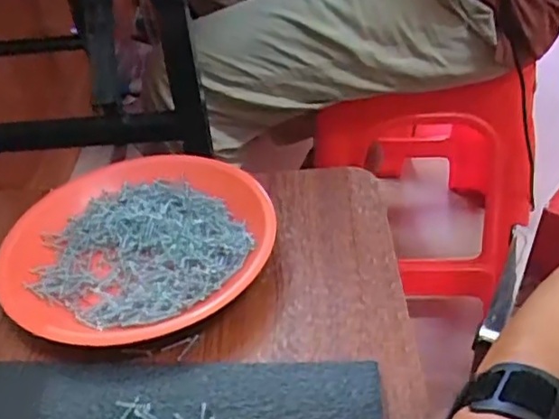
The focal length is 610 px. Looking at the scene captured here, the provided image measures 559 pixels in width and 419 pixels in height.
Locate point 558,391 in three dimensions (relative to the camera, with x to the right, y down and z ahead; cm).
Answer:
(11.6, 7.5, 24.9)

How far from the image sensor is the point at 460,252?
3.917ft

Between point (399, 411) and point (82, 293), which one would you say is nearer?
point (399, 411)

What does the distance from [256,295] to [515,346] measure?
0.188 m

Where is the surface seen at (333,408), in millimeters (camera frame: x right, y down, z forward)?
(30, 111, 338)

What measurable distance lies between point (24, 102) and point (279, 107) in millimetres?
847

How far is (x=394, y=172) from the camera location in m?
1.247

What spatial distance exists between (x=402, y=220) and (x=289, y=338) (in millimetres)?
806

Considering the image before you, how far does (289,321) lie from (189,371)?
0.078 metres

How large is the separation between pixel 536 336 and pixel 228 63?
0.566 m

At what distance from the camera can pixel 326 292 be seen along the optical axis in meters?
0.425

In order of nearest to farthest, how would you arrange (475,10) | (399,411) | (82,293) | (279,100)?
(399,411) → (82,293) → (475,10) → (279,100)

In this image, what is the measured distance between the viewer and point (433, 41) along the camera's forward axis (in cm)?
69.0

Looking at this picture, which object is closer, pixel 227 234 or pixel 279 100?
pixel 227 234

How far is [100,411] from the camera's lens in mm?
348

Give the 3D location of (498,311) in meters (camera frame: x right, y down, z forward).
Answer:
(0.241, 0.113, 0.663)

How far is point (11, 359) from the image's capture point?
391 millimetres

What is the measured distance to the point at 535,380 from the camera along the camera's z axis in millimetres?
251

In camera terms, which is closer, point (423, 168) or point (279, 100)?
point (279, 100)

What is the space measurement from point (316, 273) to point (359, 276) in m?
0.032

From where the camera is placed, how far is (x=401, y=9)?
62.0 cm

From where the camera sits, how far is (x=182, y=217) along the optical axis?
467mm

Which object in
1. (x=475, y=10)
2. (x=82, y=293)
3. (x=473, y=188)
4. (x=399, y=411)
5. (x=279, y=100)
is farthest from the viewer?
(x=473, y=188)
